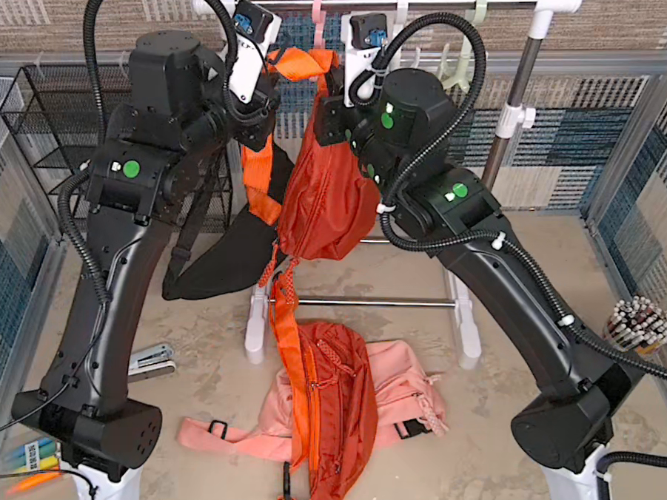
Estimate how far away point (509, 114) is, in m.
0.794
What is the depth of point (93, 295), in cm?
47.5
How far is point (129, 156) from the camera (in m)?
0.490
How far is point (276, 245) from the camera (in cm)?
90.1
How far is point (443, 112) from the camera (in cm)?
51.4
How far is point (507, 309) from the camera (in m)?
0.539
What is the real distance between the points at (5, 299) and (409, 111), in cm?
89.5
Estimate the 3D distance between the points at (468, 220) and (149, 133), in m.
0.312
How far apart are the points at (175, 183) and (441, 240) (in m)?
0.258
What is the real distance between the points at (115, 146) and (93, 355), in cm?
18.4
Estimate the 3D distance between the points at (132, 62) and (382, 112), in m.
0.225
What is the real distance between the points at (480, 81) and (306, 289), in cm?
64.7
